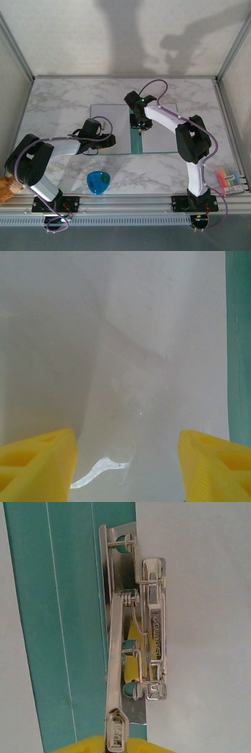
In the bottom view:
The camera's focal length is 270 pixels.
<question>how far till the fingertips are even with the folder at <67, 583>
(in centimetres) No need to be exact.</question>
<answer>6 cm.</answer>
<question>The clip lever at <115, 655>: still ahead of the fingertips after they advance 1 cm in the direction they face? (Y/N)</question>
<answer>Y.</answer>
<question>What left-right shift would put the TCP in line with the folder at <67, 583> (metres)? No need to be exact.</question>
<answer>Left by 0.02 m.</answer>
